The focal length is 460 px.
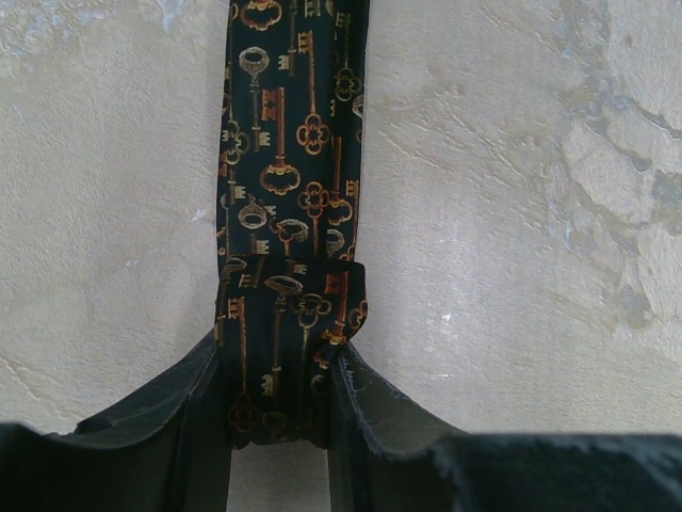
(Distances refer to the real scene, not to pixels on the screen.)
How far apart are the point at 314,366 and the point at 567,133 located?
0.451 ft

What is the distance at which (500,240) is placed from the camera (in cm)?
17.1

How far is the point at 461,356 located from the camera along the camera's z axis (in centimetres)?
16.3

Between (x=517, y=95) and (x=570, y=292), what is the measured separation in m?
0.076

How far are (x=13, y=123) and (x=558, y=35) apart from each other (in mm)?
206

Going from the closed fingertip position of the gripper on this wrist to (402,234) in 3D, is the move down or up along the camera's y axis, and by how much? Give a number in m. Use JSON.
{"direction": "up", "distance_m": 0.033}

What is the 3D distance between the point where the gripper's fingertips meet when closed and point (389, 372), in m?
0.040

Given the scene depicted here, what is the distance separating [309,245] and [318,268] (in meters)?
0.019

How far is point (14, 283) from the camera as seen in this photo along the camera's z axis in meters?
0.143

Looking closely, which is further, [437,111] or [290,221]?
[437,111]

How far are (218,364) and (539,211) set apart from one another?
13.0 centimetres

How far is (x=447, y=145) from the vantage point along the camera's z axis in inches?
6.81

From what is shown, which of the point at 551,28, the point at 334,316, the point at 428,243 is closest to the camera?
the point at 334,316

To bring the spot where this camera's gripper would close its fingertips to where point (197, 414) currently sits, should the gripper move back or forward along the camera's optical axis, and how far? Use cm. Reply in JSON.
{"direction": "back", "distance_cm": 7.1}

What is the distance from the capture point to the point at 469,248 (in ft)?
0.553

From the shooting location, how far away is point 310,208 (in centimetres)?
14.8

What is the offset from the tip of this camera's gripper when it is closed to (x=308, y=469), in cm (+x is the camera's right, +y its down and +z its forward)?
(0.8, 4.4, 0.1)

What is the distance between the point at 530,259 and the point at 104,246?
0.149 meters

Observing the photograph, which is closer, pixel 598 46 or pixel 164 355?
pixel 164 355

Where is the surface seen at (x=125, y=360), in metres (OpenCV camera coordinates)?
(-0.071, 0.034, 0.145)

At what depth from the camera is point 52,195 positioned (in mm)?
148

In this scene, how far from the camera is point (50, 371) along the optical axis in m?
0.141

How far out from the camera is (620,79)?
18.8 cm

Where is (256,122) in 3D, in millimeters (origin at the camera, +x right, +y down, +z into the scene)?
(-27, -43, 146)

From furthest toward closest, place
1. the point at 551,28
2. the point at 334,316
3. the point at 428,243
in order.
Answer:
the point at 551,28
the point at 428,243
the point at 334,316

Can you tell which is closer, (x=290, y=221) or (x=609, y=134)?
(x=290, y=221)

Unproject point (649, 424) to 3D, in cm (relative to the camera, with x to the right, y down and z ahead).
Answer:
(10.9, 5.9, 17.0)
